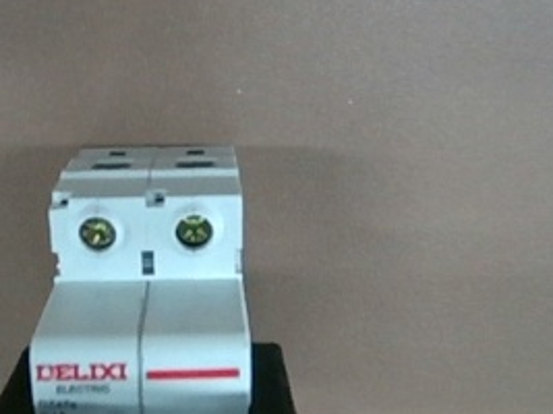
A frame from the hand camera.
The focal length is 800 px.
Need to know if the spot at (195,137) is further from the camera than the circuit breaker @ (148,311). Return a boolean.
true
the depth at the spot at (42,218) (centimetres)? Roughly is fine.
The camera is 19 centimetres from the spot at (42,218).
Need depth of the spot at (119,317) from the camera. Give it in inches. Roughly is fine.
Roughly 6 inches.
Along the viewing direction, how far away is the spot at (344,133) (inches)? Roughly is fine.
Estimated at 7 inches.
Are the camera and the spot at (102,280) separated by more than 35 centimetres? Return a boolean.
false
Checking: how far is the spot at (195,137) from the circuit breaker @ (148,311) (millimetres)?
About 55 millimetres apart.
